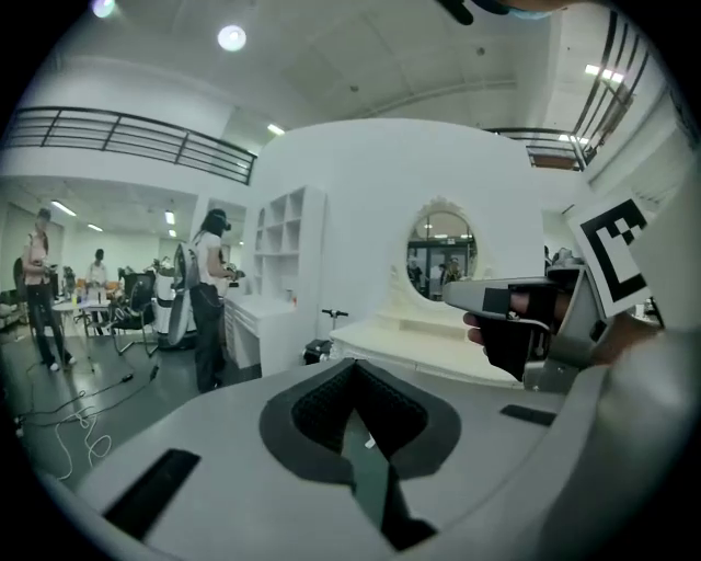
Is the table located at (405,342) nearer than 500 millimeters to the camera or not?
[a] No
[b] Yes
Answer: a
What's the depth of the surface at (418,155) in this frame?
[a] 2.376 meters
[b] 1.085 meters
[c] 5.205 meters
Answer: b
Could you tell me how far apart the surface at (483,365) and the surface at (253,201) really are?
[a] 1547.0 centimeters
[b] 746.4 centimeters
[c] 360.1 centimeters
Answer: c
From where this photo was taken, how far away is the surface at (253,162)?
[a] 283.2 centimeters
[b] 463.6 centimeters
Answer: a
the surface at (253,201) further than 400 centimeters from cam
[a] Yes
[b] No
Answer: b
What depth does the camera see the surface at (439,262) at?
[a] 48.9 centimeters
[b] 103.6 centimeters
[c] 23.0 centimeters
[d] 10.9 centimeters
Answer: b
